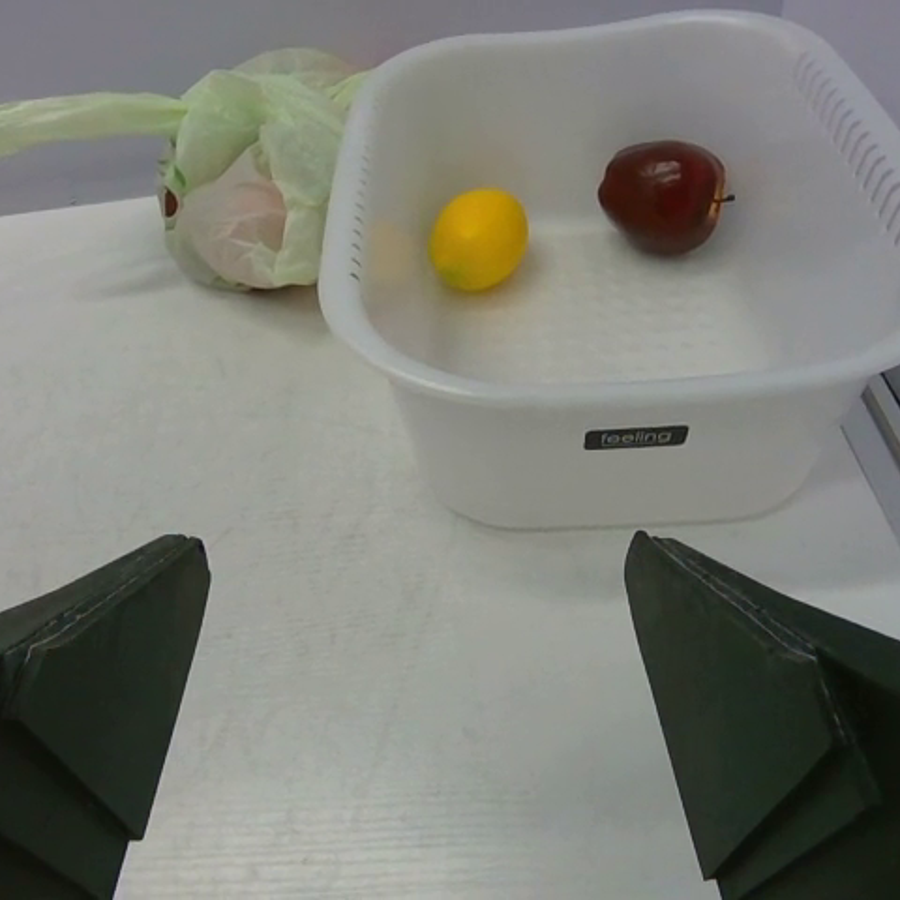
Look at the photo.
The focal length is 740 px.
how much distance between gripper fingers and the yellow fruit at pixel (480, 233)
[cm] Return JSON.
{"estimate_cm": 40}
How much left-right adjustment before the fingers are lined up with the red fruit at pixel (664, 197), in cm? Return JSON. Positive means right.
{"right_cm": 17}
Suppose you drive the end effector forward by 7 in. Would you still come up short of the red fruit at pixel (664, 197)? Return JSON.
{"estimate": true}
